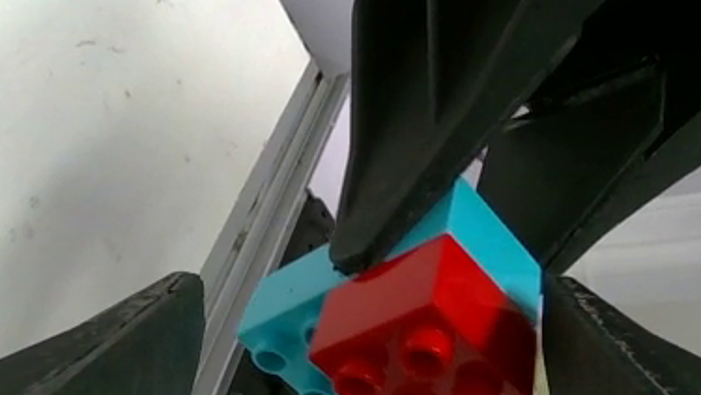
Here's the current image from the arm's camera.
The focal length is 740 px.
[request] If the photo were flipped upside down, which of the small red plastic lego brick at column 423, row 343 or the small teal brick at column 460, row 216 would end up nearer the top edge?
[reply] the small red plastic lego brick
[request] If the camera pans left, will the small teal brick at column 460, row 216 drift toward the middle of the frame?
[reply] no
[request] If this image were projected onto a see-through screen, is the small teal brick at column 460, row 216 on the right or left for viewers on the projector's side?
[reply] right
